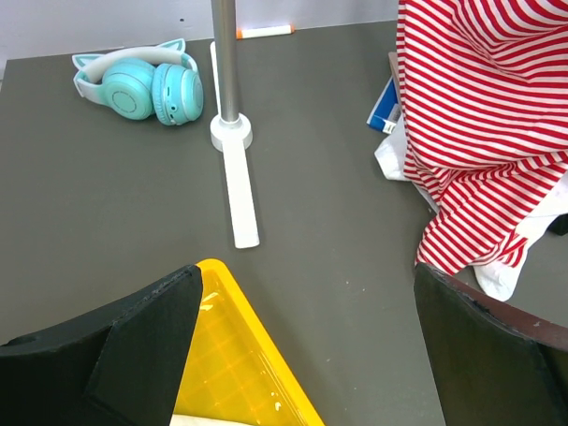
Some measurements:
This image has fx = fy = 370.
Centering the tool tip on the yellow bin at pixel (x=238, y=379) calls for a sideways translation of 71 mm left.
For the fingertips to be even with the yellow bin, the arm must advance 41 mm.
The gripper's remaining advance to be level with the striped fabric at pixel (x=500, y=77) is 234 mm.
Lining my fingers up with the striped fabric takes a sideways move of 174 mm right.
